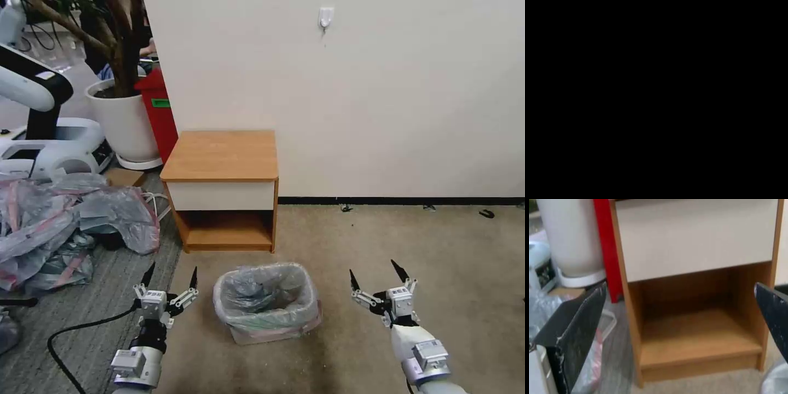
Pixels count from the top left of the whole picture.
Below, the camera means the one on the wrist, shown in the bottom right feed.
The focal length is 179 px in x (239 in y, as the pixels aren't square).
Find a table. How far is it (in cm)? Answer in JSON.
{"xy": [698, 225], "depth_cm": 40.8}
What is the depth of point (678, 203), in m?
0.391
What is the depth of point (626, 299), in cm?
46.9
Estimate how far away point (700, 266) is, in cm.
44.5
